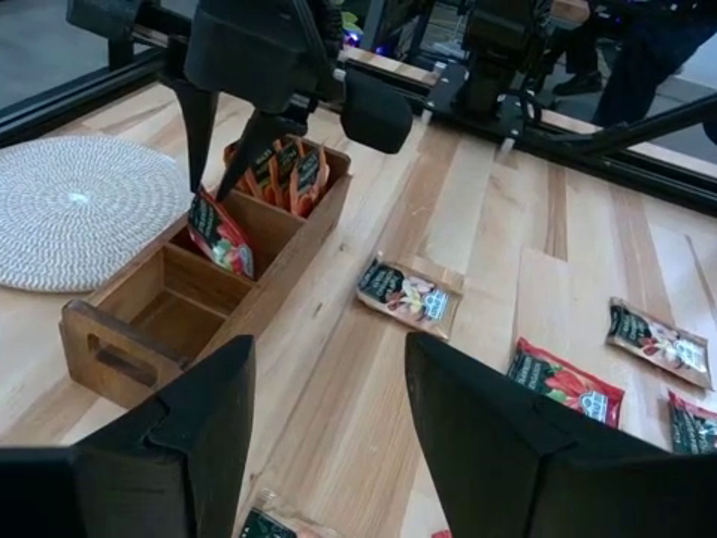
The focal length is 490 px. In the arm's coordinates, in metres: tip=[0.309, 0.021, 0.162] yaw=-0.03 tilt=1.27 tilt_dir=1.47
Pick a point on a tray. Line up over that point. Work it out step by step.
Tray: pixel (200, 293)
Where the gripper would land: below the image
Error right in the image ≈ -0.042 m
Error up in the image ≈ 0.169 m
Image right, in the arm's axes = (cos(yaw), sin(yaw)) = (cos(-0.03), sin(-0.03)) = (1.000, -0.030)
Image up, in the arm's axes = (-sin(yaw), cos(yaw)) = (0.030, 1.000)
Move = error right × image right + error up × image up = -0.042 × (1.000, -0.030) + 0.169 × (0.030, 1.000) = (-0.037, 0.170) m
Goal = tip + move = (0.309, 0.021) + (-0.037, 0.170) = (0.272, 0.191) m
Length of the move = √((-0.037)² + 0.170²) = 0.174 m
Lined up before the move (within 0.02 m)? 0.174 ≥ 0.02, so no
